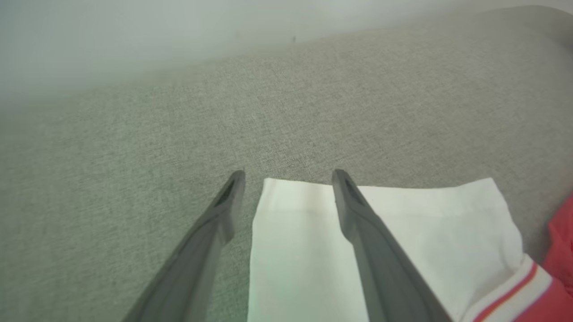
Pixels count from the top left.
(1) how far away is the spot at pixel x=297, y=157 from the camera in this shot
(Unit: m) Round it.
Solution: 0.15 m
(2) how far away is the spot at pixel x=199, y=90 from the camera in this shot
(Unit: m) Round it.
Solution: 0.18 m
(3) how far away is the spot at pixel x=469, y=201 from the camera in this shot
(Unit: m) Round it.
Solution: 0.15 m
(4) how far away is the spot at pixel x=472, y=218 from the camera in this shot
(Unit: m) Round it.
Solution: 0.14 m
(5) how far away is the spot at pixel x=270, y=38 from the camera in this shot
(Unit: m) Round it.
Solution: 0.35 m
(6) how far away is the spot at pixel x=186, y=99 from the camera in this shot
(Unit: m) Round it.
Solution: 0.17 m
